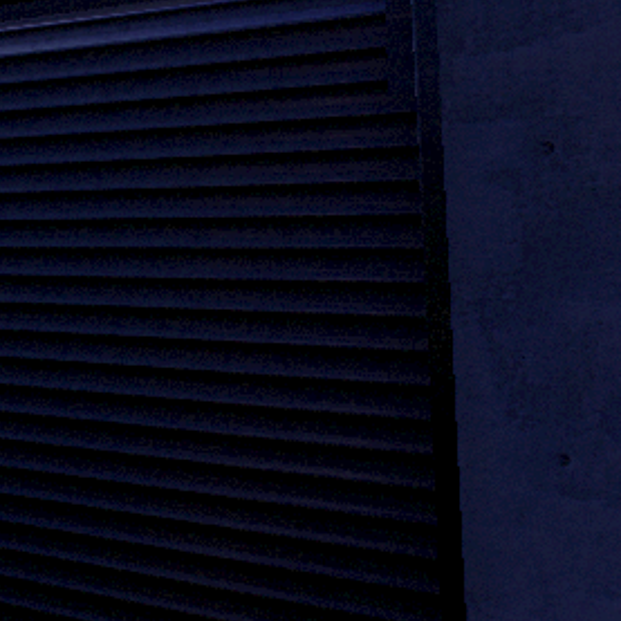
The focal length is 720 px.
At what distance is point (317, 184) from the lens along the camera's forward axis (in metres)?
3.00

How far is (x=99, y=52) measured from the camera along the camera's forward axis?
10.2ft

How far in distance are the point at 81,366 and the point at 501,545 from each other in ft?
6.30

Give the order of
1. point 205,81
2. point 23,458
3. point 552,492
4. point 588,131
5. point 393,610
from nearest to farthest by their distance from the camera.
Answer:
1. point 588,131
2. point 552,492
3. point 205,81
4. point 393,610
5. point 23,458

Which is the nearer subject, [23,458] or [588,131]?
[588,131]

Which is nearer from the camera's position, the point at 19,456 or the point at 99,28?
the point at 99,28

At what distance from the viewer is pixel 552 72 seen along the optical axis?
2429mm

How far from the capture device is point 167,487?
3.47m

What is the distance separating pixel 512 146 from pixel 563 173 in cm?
18

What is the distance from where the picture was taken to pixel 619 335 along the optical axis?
2575mm

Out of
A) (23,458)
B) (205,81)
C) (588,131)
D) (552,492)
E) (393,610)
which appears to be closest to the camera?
(588,131)

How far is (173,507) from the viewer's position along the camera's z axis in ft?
11.4

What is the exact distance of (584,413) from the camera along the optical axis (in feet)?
8.73

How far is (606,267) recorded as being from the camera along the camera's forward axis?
2535 millimetres

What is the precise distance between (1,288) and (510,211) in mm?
2433

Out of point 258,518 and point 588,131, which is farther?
point 258,518

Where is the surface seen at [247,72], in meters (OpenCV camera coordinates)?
(-0.27, -1.03, 2.96)

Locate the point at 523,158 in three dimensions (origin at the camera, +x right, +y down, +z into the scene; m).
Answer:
(0.72, -0.54, 2.51)

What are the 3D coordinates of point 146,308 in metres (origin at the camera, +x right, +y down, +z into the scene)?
(-0.76, -0.03, 3.31)

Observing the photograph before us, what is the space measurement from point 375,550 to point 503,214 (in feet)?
4.98

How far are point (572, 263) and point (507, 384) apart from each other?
1.56ft

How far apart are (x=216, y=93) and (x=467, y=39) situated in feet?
3.65

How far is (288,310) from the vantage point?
124 inches
